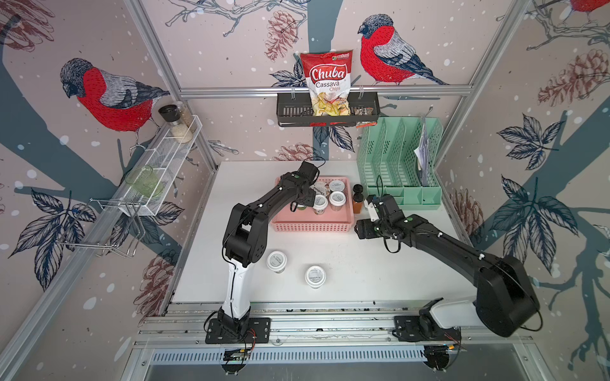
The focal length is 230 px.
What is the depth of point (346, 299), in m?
0.813
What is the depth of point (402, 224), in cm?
62.5
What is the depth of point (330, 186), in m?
1.052
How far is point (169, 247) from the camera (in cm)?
91.2
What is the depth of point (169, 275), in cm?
89.9
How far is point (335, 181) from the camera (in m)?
1.077
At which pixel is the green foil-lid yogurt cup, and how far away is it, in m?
(335, 185), 1.063 m
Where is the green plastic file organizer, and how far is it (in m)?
(395, 156), 1.141 m
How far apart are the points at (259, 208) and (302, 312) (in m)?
0.463
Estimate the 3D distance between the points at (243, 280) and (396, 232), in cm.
42.1
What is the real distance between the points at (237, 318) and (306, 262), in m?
0.323
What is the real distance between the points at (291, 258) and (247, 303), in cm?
27.5
